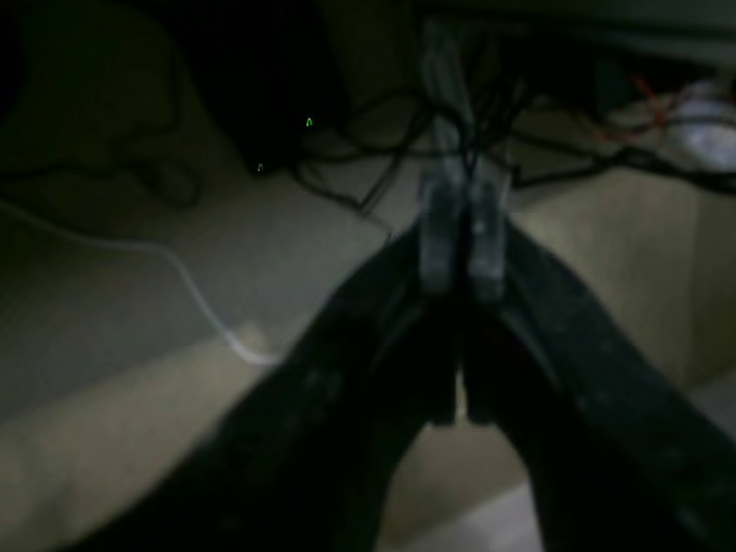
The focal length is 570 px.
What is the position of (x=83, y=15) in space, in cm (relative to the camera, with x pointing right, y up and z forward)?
(-33.8, 31.8, 74.1)

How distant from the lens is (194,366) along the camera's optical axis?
3.170 feet

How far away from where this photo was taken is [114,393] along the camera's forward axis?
95.5cm

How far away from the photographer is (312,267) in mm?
939

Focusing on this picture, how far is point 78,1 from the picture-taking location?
736mm

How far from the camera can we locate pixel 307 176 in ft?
2.872

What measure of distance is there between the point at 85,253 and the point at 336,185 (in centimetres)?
35.8

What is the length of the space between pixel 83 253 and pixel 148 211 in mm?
106

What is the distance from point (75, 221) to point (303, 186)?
304 millimetres

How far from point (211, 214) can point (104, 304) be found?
0.202m

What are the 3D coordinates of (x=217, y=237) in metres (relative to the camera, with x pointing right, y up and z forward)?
(-0.215, 0.059, 0.886)

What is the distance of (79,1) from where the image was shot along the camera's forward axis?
736 millimetres

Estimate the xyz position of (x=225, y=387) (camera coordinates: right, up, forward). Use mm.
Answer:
(-227, -184, 995)

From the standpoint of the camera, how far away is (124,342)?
3.034ft

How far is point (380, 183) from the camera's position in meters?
0.903

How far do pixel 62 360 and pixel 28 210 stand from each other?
23.1cm

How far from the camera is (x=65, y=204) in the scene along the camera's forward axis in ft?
2.719

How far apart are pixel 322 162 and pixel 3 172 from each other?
0.399 metres
